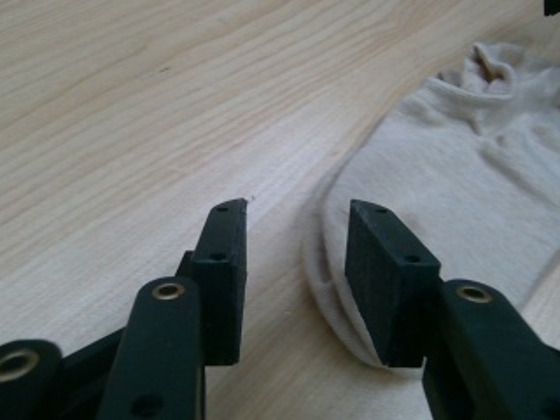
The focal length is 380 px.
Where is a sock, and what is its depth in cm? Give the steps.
Location: (473, 161)
Edges: (384, 121), (543, 272)
Size in the image = √((543 − 384)² + (272 − 121)²) = 219 px
True size ≈ 9.1 cm
Distance = focal length × true size / size in the image = 380 × 9.1 / 219 = 15.8 cm
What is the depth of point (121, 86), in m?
0.18
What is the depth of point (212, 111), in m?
0.18
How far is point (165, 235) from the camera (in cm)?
14.7
